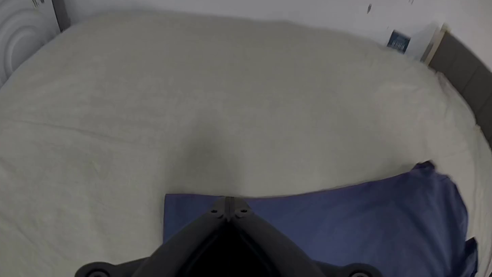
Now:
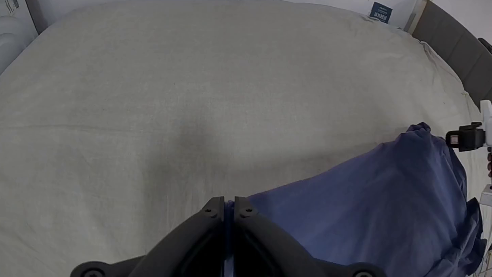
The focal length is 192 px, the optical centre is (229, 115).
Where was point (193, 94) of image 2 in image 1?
[205, 114]
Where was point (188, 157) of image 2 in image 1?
[193, 177]
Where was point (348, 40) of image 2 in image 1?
[364, 69]
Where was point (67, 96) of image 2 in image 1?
[82, 100]
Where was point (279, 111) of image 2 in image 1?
[287, 139]
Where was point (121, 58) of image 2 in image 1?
[138, 69]
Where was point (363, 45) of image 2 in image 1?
[378, 75]
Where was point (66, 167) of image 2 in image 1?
[74, 170]
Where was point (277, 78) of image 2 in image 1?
[289, 105]
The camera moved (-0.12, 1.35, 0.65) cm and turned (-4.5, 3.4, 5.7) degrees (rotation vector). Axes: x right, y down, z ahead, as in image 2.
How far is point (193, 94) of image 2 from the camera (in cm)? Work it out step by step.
Same point in image 1: (205, 114)
Lens distortion: small
With the camera's turn undone = (205, 114) rotated by (4.5, -3.4, -5.7) degrees = (193, 102)
Disparity in y = 102 - 94 = 8 px, too small to triangulate
Depth: about 31.8 cm
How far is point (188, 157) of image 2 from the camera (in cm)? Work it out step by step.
Same point in image 1: (193, 177)
Lens distortion: small
With the camera's turn undone = (193, 177) rotated by (4.5, -3.4, -5.7) degrees = (188, 165)
Disparity in y = 165 - 157 = 8 px, too small to triangulate
Depth: about 24.5 cm
